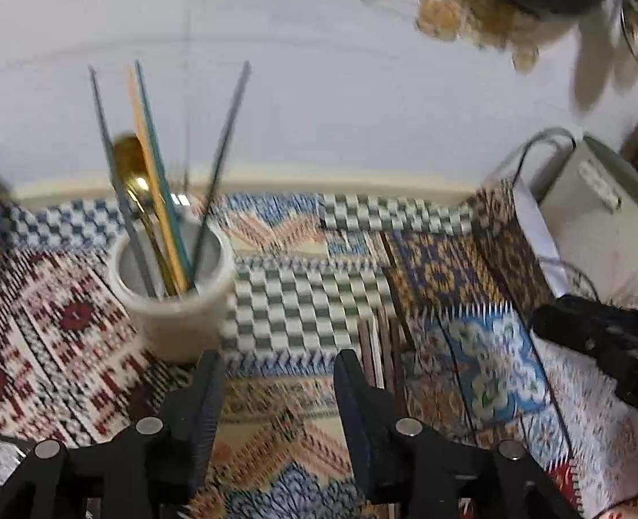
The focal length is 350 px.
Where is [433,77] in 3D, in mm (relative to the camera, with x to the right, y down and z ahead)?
(133, -203, 341)

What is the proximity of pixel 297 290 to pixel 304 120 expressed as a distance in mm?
181

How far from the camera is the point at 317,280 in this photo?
36.2 cm

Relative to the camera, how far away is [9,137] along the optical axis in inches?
9.94

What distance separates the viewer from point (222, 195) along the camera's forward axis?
384 millimetres

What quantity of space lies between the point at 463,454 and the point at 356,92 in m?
0.351

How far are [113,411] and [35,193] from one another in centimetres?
27.4

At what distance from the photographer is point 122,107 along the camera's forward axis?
0.936 feet

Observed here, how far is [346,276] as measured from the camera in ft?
1.225

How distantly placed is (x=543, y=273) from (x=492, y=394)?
5.62 inches

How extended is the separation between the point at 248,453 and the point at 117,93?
345 millimetres

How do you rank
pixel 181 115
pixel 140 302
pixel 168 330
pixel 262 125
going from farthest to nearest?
pixel 262 125, pixel 181 115, pixel 168 330, pixel 140 302

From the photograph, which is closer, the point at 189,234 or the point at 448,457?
the point at 448,457

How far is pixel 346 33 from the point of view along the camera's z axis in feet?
0.943

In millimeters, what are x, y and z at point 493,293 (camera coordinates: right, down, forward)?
(225, 42, 410)

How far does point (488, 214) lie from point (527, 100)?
17.3cm

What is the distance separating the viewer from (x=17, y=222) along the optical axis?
0.293 metres

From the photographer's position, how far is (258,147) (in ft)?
1.205

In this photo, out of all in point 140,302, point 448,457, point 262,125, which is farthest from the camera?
point 262,125

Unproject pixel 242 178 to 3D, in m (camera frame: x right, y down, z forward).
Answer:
(-0.086, -0.092, 0.384)

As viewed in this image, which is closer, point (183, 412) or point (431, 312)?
point (183, 412)

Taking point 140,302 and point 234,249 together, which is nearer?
point 140,302

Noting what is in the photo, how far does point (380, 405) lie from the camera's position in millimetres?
91
